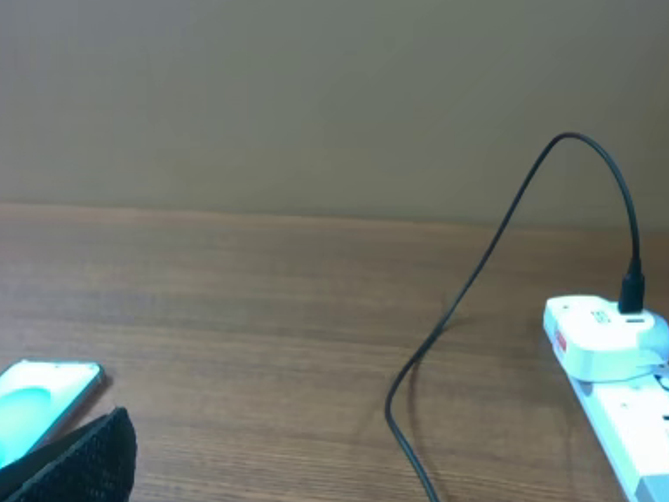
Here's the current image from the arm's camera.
The camera is separated from the spot at pixel (563, 152) by 582 millimeters.
The segment joining the spot at pixel (441, 420) and the spot at pixel (42, 300) has a length of 370 millimeters.
Given the spot at pixel (441, 420) and the spot at pixel (236, 314), the farther one from the lens is the spot at pixel (236, 314).
